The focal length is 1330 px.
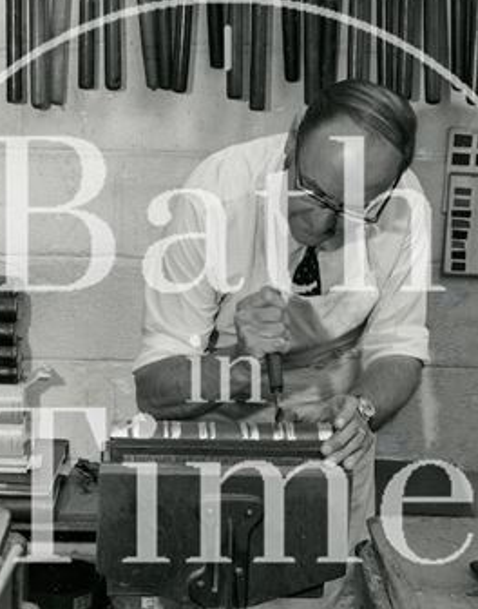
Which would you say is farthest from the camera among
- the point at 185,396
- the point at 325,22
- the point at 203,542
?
the point at 325,22

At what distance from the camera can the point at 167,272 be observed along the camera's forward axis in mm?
2696

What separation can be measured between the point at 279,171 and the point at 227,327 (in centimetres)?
34

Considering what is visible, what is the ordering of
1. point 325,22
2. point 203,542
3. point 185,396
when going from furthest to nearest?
point 325,22, point 185,396, point 203,542

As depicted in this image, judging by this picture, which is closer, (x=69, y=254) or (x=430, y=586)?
(x=430, y=586)

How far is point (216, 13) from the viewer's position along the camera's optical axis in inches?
127

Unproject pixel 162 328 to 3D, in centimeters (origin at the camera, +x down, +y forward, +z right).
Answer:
(5, 270, -16)

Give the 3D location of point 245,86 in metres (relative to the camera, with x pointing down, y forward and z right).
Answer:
(-0.54, 3.35, 0.02)

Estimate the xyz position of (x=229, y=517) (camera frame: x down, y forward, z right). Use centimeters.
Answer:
(30, 186, -1)

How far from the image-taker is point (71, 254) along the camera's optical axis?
345cm

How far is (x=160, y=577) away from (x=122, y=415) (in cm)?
162

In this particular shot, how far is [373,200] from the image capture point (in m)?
2.48

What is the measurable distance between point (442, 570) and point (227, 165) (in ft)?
3.27

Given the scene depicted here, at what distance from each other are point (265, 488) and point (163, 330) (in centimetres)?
88

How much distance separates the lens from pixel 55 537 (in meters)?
3.01

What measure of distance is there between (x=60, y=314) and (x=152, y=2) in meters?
0.83

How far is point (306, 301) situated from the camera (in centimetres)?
283

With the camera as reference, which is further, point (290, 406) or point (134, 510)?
point (290, 406)

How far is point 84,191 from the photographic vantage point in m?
3.42

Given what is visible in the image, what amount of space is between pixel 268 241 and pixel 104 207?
31.5 inches

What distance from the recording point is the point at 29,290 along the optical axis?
345 centimetres

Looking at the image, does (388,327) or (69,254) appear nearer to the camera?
(388,327)

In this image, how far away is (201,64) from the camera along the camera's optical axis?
133 inches
